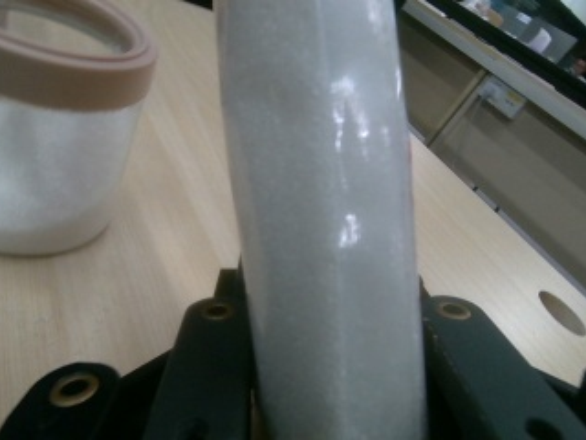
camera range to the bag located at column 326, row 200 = 5.8 cm
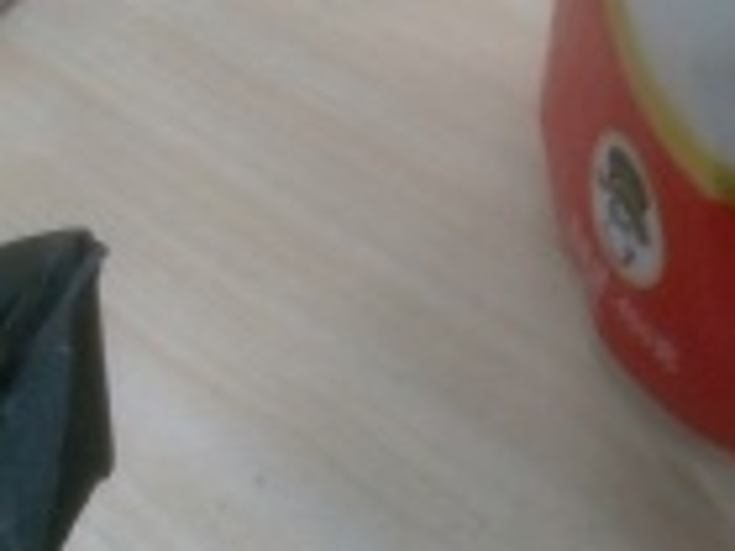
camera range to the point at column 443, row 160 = 22.1 cm
